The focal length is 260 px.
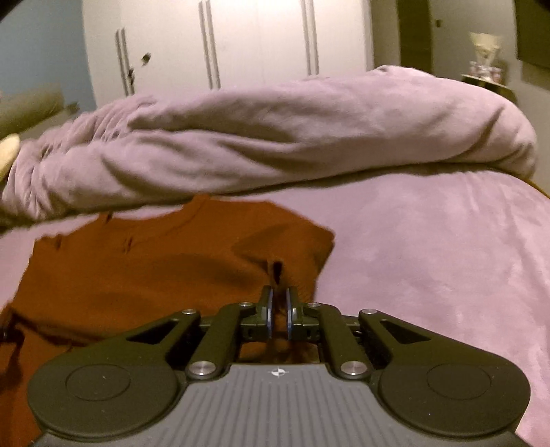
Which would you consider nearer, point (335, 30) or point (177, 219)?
point (177, 219)

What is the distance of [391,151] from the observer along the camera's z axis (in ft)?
1.167

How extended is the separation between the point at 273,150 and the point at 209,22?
6.553 ft

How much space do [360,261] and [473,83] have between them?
2055 mm

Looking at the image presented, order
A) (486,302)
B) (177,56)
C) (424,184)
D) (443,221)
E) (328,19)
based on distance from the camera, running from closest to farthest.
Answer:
(486,302), (443,221), (424,184), (328,19), (177,56)

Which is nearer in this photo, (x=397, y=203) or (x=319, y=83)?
(x=397, y=203)

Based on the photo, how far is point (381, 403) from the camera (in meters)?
0.043

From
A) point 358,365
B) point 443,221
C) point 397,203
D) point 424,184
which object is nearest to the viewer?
point 358,365

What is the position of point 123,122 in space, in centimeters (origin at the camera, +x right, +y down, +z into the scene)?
(-37.0, -26.0, 49.3)

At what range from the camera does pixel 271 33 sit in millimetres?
1568

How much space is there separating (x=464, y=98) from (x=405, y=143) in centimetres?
18.4

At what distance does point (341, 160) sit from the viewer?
0.361 metres

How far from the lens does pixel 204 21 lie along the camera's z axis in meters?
1.483

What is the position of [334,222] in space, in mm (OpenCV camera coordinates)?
(67, -11, 300)

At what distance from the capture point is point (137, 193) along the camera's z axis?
1.290ft

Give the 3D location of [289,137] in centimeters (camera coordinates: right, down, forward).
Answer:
(1.5, -13.5, 34.9)

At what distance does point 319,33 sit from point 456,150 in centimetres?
184.3

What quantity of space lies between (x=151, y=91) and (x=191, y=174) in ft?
6.862

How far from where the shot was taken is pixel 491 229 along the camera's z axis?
0.811ft

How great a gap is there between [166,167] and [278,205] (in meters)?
0.207

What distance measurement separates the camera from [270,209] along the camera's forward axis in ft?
1.031

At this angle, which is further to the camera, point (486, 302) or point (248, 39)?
point (248, 39)

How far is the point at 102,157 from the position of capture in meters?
0.396
